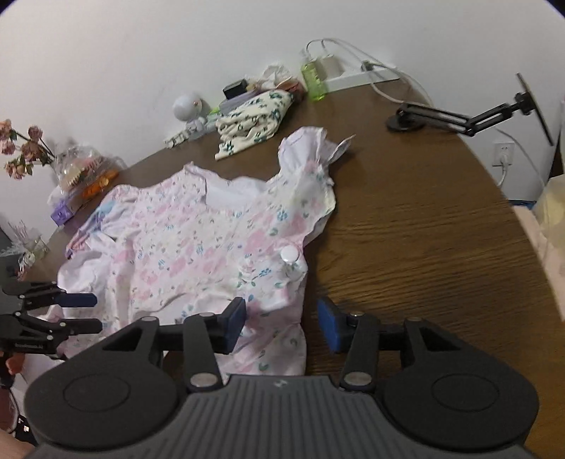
Find the real distance, not the image one, between point column 296, row 261 and point column 400, row 241. (in centimetres) Answer in JSON.
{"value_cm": 9.3}
Need depth of point column 186, row 347 from the camera. (in centimetres) Answer in JSON.
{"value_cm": 6.9}
Which is the far one, point column 296, row 261 or point column 325, row 50? Answer in JSON.
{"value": "point column 325, row 50"}
I'd like the distance from the camera to point column 278, row 296. (in centimetres) Answer in JSON.
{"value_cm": 15.2}
